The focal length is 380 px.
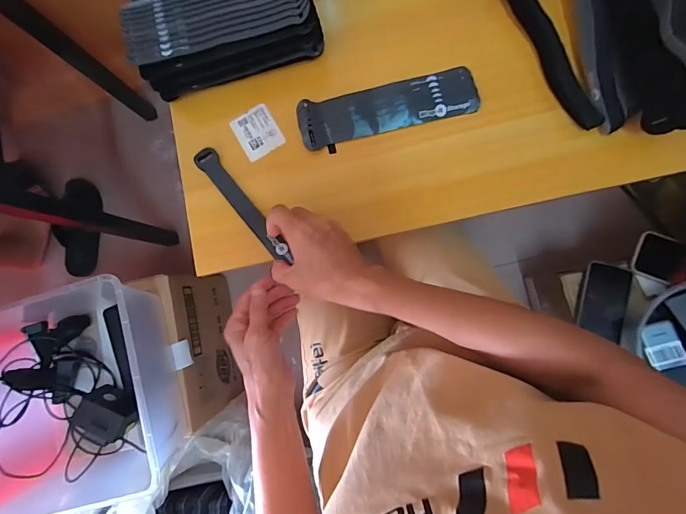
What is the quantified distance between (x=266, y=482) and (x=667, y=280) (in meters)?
0.740

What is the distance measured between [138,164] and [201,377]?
2.044 feet

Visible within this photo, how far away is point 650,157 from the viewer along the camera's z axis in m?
0.417

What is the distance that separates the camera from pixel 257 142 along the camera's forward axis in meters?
0.441

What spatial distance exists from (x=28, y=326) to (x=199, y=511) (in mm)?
440

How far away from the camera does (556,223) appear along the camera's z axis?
2.899 feet

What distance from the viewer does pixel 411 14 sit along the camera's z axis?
1.565 feet

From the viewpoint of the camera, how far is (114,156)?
99.5 cm

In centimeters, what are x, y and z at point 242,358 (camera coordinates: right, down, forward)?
(-9.8, 9.8, 36.5)

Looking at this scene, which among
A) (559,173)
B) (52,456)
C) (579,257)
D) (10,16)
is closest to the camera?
(559,173)

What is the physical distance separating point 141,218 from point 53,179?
23.6 cm

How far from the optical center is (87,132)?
98.2 centimetres

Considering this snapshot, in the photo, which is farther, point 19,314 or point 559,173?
point 19,314

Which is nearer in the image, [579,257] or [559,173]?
[559,173]

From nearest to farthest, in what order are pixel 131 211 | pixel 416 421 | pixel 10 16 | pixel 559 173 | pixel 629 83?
pixel 416 421 < pixel 629 83 < pixel 559 173 < pixel 10 16 < pixel 131 211

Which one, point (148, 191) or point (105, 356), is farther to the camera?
point (148, 191)

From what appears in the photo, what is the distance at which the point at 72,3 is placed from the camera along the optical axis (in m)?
0.696

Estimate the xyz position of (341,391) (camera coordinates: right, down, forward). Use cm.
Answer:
(-0.3, 15.7, 45.1)

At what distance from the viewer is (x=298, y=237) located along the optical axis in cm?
35.4

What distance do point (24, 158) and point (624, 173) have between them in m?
1.113

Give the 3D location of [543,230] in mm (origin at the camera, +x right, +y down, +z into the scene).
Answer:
(449, -61, 889)

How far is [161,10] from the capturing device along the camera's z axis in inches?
15.14

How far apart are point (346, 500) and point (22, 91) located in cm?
103.0
